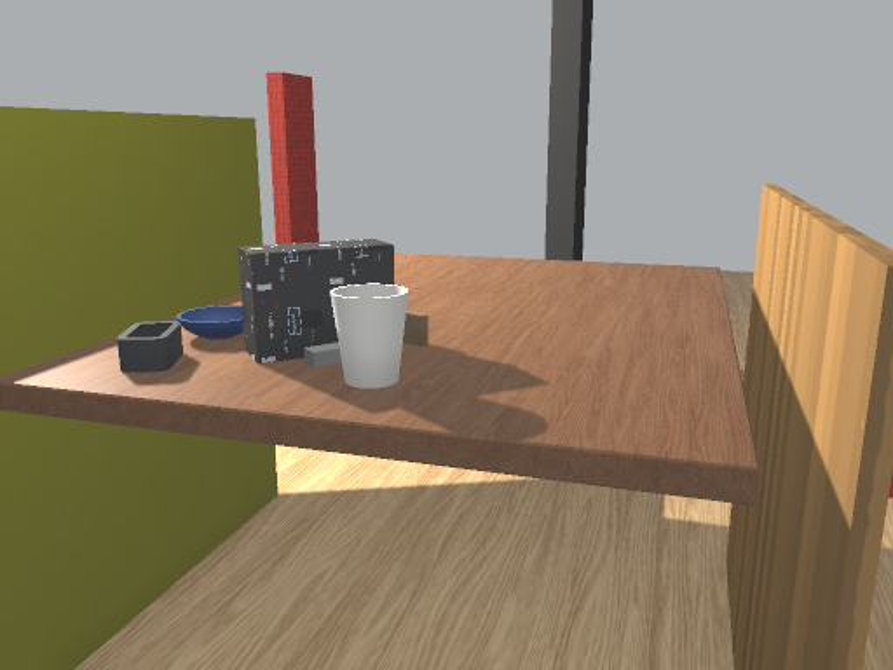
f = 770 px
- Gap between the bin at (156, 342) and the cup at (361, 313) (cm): 18
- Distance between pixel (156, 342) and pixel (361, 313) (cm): 23
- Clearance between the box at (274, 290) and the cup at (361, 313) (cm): 7
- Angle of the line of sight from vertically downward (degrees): 76
